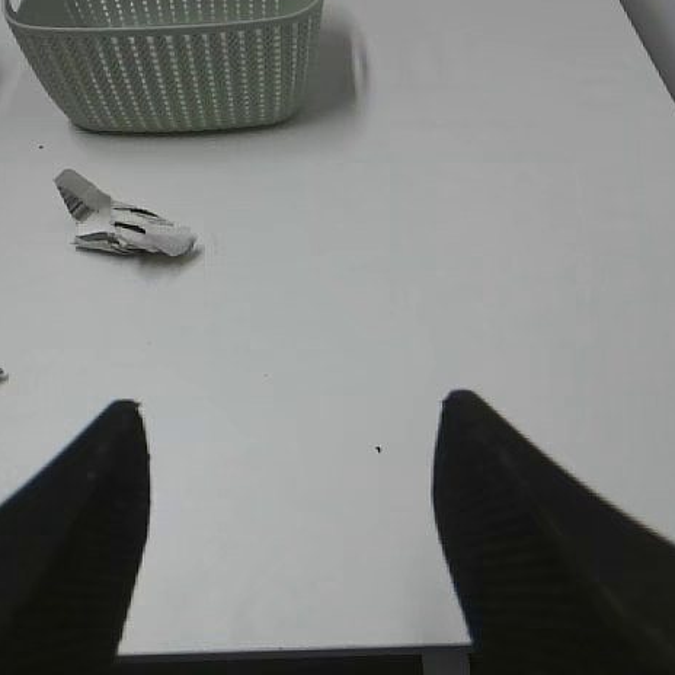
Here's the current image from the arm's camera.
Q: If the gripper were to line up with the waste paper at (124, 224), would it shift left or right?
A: Left.
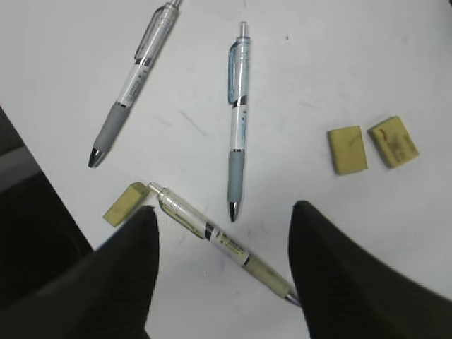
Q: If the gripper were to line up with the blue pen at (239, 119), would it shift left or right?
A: Right.
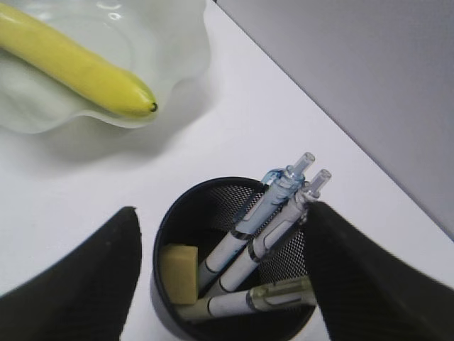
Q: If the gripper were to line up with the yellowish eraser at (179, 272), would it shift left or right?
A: Left.
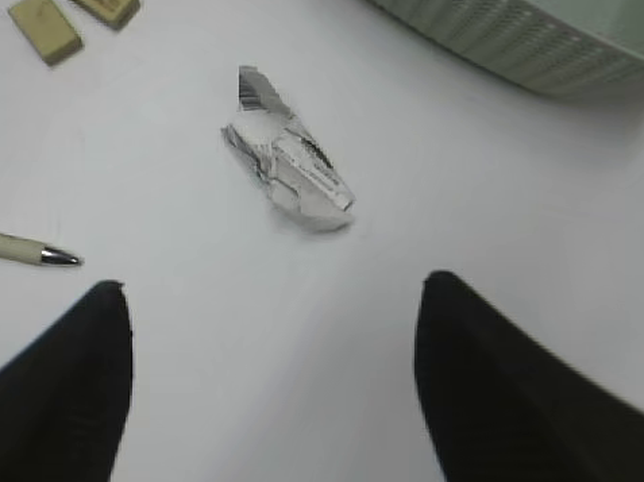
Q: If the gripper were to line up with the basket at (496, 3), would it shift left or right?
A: Right.
